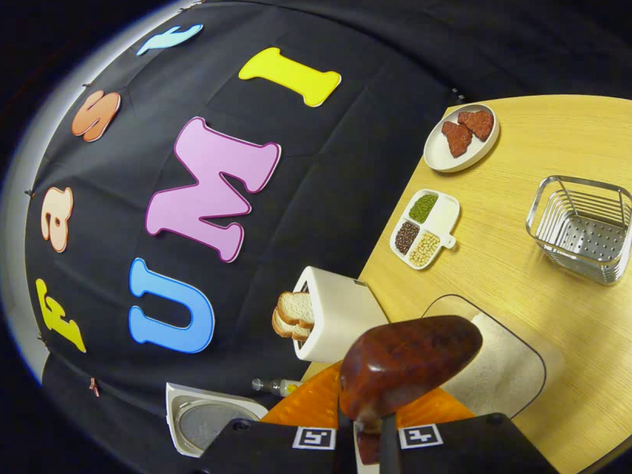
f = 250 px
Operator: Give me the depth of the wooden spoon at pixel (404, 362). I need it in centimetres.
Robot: The depth is 6.0 cm.
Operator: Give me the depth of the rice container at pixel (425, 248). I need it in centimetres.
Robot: The depth is 42.2 cm.
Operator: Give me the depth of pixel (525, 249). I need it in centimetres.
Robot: The depth is 24.0 cm.
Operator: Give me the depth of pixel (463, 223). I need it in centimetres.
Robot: The depth is 37.0 cm.
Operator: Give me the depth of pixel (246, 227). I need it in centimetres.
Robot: The depth is 64.3 cm.
